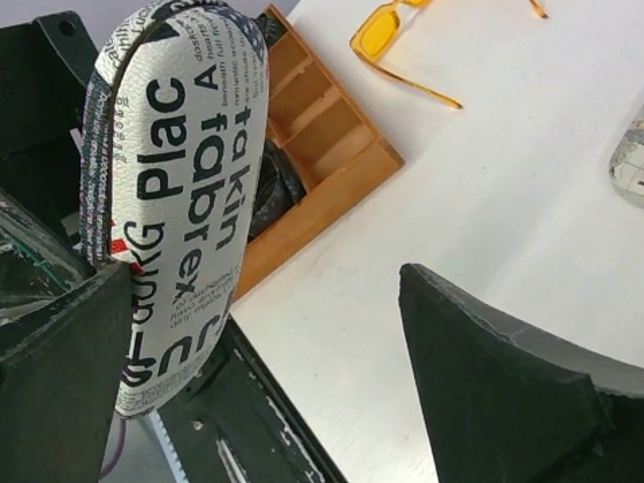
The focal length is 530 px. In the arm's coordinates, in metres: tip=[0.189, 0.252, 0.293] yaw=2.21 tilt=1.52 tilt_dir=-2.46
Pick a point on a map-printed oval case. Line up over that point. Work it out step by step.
Map-printed oval case: at (176, 98)
Spot straight below the gripper: (540, 441)
Error right in the image ~ 0.010 m (measured parallel to the ground, though from here the point appears left of the landing spot)
Error up in the image ~ 0.024 m
Image right, in the arm's axes = (cos(yaw), sin(yaw)) = (cos(2.21), sin(2.21)) = (-0.597, 0.803)
Image up, in the arm's axes = (-sin(yaw), cos(yaw)) = (-0.803, -0.597)
Move = error right * image right + error up * image up = 0.010 * (-0.597, 0.803) + 0.024 * (-0.803, -0.597) = (-0.025, -0.006) m
Goal = tip + move = (0.189, 0.252) + (-0.025, -0.006) = (0.164, 0.246) m
Length of the move = sqrt((-0.025)**2 + (-0.006)**2) = 0.026 m
Lined up to begin with (within 0.02 m)? 0.026 >= 0.02, so no
